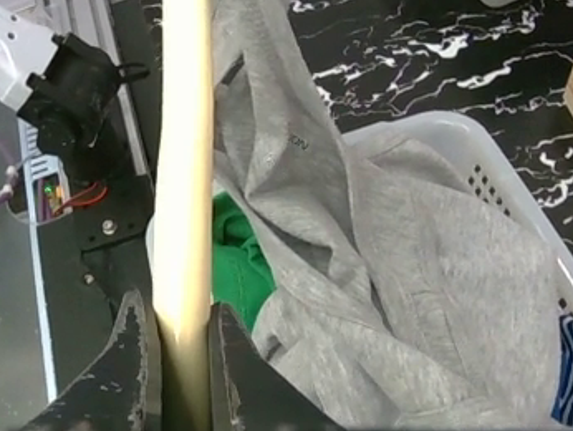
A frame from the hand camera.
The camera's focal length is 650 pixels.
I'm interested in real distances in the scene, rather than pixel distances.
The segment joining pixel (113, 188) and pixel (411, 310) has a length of 16 in.
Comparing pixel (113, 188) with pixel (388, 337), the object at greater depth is pixel (113, 188).
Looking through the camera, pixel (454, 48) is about 27 in away.
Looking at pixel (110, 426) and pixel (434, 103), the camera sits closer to pixel (110, 426).
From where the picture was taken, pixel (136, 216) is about 24 in away.
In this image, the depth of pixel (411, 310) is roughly 12 in.
